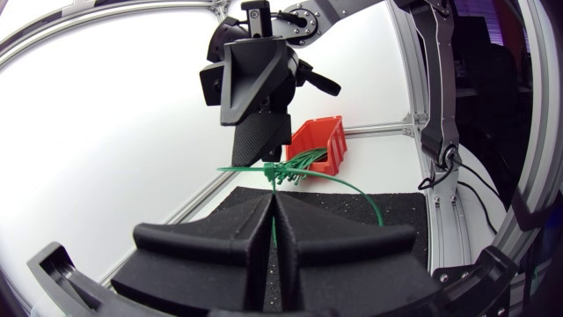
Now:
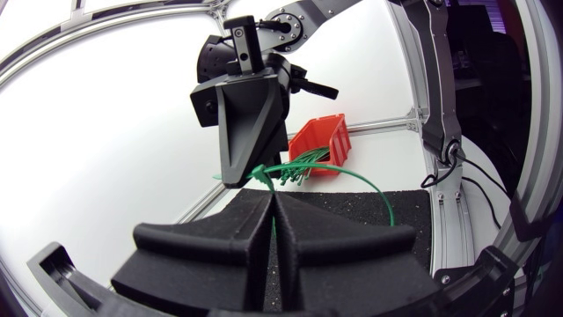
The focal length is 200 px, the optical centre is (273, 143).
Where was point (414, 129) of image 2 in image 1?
[410, 135]
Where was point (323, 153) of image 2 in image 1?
[320, 154]
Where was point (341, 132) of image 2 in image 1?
[338, 134]
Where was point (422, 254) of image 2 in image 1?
[420, 255]
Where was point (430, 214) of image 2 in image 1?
[426, 216]
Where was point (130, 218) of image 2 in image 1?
[123, 213]
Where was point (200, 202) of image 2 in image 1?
[193, 199]
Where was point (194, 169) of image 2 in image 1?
[189, 165]
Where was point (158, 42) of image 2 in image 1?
[159, 35]
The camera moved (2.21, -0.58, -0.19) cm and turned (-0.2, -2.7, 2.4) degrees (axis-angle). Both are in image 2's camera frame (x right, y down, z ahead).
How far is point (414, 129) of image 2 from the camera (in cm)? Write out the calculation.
Same point in image 1: (410, 135)
Lens distortion: too large to triangulate
Estimated depth ≈ 59.1 cm
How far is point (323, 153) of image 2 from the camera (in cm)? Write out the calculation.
Same point in image 1: (320, 154)
Lens distortion: small
With the camera's turn undone = (320, 154) rotated by (0.2, 2.7, -2.4) degrees = (330, 151)
Disparity in x = 330 - 323 = 7 px, too small to triangulate
Estimated depth ≈ 62.0 cm
